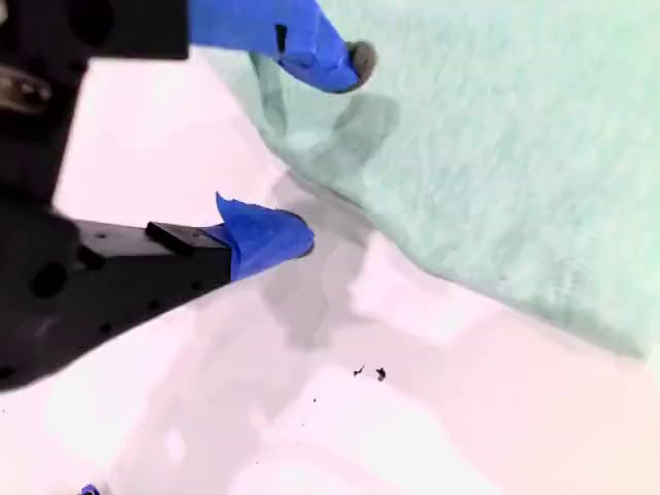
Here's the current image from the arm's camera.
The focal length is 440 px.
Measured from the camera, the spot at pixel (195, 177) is 7 inches away.
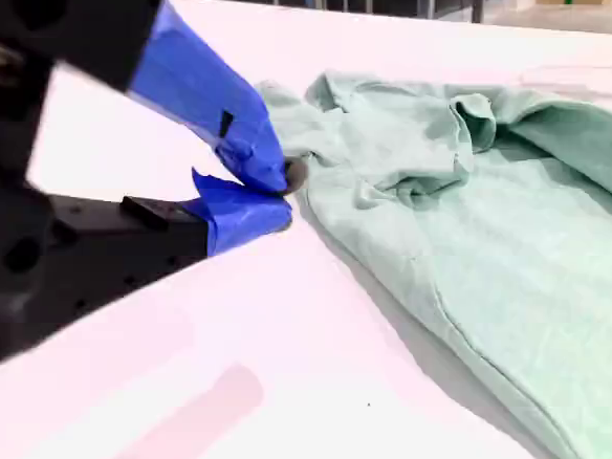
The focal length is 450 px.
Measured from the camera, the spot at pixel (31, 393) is 6 inches away.
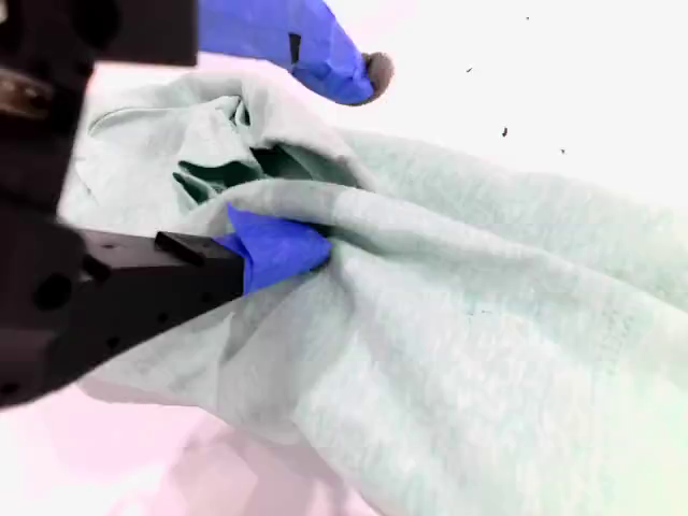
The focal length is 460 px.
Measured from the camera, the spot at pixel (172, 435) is 7 inches away.
